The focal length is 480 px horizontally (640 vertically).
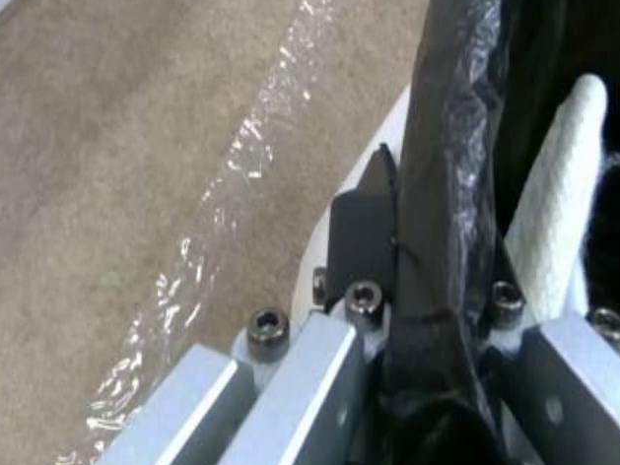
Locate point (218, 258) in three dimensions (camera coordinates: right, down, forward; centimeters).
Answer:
(-8.2, 1.7, 44.9)

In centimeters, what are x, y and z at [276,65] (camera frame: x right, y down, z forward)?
(-3.5, -13.4, 51.3)

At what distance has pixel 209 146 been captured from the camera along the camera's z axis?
1.567 feet

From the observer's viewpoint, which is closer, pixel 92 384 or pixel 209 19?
pixel 92 384

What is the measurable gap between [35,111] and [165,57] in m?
0.121

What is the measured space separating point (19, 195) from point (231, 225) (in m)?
0.181

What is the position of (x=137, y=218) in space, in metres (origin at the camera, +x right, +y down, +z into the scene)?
(-0.154, -0.010, 0.450)

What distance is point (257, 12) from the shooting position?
0.528 meters

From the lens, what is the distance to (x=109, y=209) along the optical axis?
1.473ft

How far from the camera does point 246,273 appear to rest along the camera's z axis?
1.470 feet

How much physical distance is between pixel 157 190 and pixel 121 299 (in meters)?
0.080

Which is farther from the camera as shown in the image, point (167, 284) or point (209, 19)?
point (209, 19)

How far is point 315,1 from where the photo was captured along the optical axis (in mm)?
540

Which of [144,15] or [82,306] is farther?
[144,15]

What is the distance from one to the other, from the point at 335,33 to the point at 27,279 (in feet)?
1.130

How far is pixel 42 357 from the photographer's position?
410mm

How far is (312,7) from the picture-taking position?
538 millimetres

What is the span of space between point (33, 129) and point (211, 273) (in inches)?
7.56

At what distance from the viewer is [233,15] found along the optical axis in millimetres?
522

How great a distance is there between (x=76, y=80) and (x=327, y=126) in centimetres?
24.5

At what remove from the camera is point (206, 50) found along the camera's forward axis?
0.506 m
